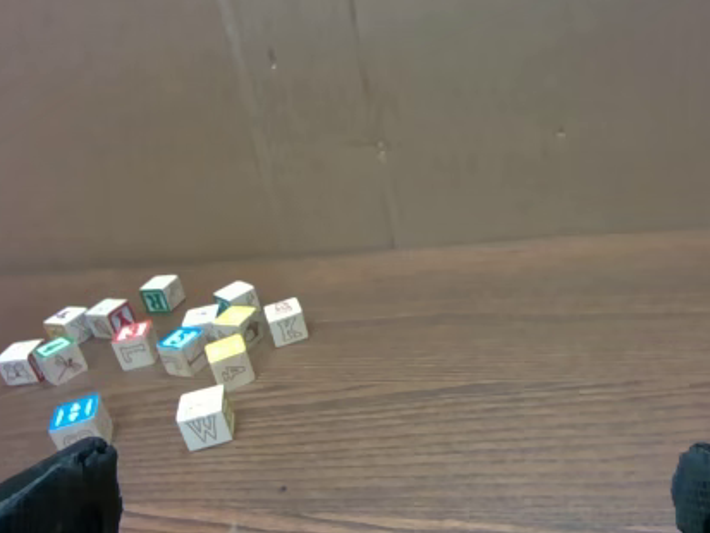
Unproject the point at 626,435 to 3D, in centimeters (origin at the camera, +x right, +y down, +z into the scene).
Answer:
(16.6, 10.4, 32.5)

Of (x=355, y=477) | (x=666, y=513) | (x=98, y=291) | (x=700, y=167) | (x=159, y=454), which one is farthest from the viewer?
(x=98, y=291)

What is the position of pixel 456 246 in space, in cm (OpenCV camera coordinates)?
(11.7, -2.3, 63.1)

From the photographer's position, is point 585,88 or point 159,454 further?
point 585,88

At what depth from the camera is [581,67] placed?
0.521 meters

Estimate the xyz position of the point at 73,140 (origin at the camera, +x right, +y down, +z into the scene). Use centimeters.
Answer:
(-35.0, -15.8, 73.1)

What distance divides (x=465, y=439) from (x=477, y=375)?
6.7cm

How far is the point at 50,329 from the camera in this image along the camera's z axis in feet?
1.918

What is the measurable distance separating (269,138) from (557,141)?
0.320 metres

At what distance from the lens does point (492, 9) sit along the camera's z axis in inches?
20.58

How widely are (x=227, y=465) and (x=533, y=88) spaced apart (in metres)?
0.437

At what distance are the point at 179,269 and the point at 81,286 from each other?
12.7 cm

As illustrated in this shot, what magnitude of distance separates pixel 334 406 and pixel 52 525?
341mm

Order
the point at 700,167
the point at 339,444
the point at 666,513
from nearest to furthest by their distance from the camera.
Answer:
the point at 666,513 < the point at 339,444 < the point at 700,167

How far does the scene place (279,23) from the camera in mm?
588

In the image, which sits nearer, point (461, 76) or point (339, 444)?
point (339, 444)

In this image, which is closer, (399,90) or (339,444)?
(339,444)

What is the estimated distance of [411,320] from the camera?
1.648 ft

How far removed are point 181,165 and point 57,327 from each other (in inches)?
9.20

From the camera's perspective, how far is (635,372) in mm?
374

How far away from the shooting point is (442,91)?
569 millimetres

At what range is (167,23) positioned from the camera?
0.625 meters

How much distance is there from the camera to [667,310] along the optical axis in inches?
16.98
